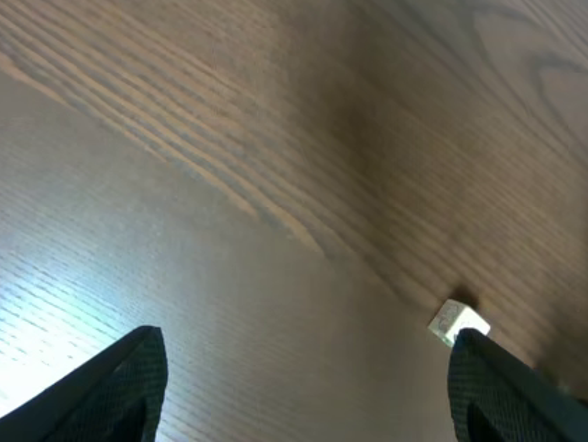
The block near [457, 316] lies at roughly 36.2 centimetres from the camera.
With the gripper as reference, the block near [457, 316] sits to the right.
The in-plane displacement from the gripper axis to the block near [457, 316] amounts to 12.3 centimetres right and 17.8 centimetres down.
